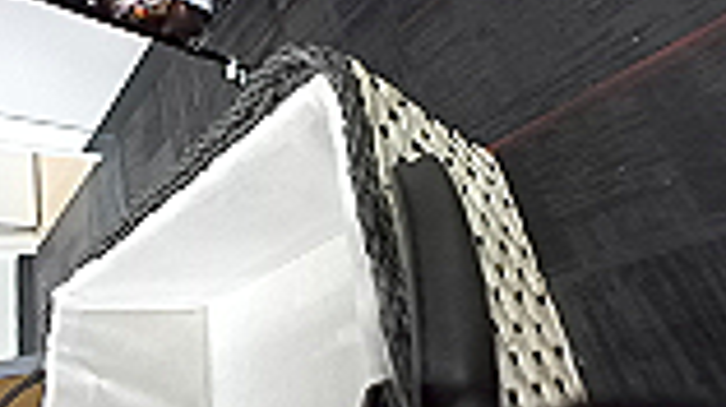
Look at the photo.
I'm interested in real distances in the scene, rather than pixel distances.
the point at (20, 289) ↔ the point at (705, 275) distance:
143 inches
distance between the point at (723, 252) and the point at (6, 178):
148 inches
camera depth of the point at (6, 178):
109 inches
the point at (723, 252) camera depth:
20 inches
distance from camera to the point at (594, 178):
24 inches
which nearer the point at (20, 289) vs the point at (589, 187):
the point at (589, 187)
